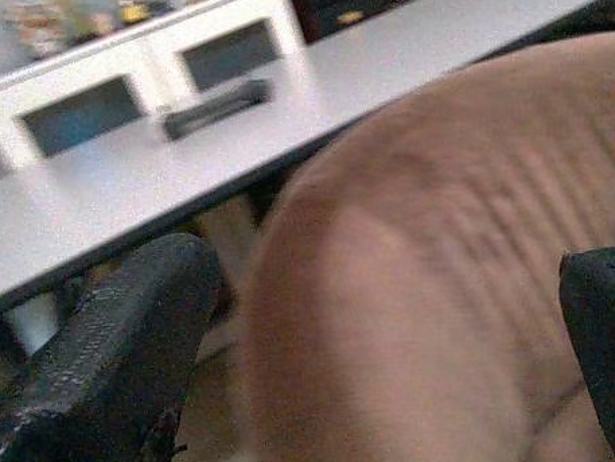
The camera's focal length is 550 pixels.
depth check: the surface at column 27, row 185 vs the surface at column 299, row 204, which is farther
The surface at column 27, row 185
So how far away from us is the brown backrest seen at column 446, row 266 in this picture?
21.6 in
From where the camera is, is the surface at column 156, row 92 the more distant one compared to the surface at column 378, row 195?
Yes
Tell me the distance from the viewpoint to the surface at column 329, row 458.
14.5 in
